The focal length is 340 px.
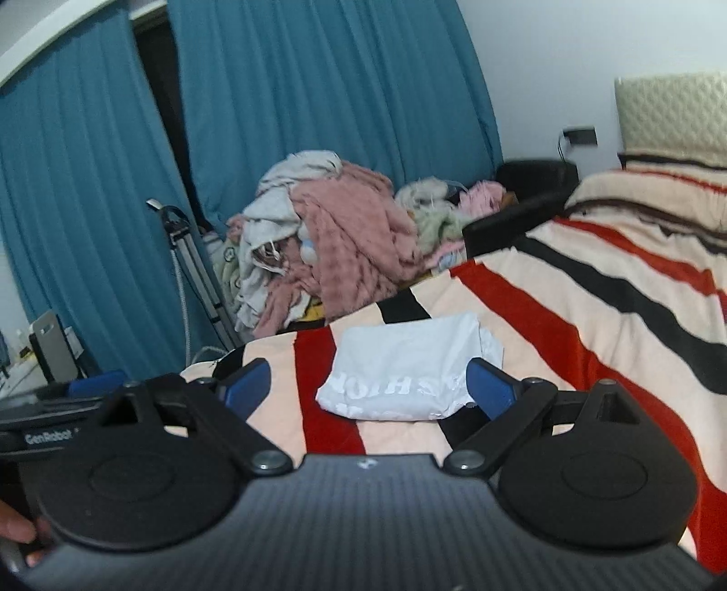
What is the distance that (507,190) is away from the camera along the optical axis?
1.729m

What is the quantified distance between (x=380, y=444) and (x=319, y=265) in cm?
82.5

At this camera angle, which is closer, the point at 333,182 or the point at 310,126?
the point at 333,182

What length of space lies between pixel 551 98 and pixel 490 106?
1.669 ft

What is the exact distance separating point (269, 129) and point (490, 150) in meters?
1.278

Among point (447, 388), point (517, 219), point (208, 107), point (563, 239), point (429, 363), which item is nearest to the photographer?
point (447, 388)

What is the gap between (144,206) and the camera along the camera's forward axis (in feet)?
4.572

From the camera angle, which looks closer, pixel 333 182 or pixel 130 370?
pixel 333 182

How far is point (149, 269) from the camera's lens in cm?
147.7

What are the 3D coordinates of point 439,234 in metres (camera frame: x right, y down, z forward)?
(0.276, -0.191, 1.331)

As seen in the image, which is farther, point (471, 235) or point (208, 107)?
point (208, 107)

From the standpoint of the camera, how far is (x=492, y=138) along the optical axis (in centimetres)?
182.4

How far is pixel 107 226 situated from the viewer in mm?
1335

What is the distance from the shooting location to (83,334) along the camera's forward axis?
1.394m

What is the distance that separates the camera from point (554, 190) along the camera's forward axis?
1400 millimetres

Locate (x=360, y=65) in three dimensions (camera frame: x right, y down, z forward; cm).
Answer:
(-5.4, -114.1, 152.6)

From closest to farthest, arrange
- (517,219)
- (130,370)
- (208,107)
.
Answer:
(517,219), (208,107), (130,370)

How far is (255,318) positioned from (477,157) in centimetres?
152.2

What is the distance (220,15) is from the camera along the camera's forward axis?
122.1 centimetres

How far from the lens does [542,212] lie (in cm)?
117.0

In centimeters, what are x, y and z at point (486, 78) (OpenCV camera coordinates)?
(69.4, -120.8, 166.7)

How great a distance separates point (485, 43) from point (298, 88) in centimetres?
109.7

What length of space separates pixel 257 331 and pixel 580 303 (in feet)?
3.641
